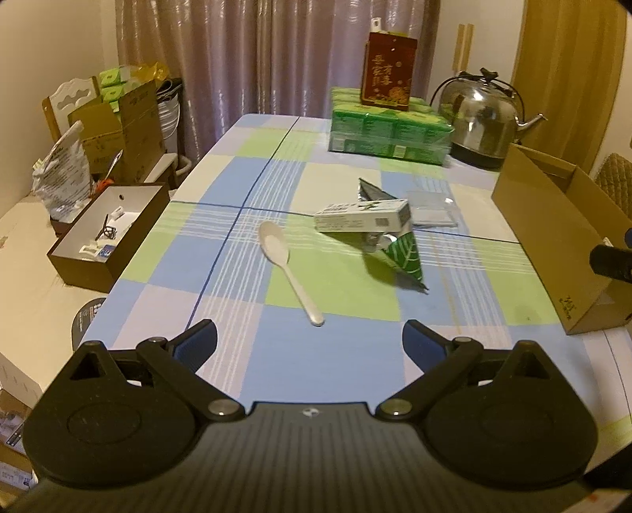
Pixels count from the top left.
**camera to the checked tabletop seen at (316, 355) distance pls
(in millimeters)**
roughly 268 millimeters

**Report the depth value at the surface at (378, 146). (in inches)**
roughly 22.6 inches

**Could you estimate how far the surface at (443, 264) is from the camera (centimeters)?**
roughly 37.1 centimeters

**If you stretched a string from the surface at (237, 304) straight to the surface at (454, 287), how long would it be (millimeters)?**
roughly 261 millimeters

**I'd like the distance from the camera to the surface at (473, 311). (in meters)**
roughly 0.312 meters

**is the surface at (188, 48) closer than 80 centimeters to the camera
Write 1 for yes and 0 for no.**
0

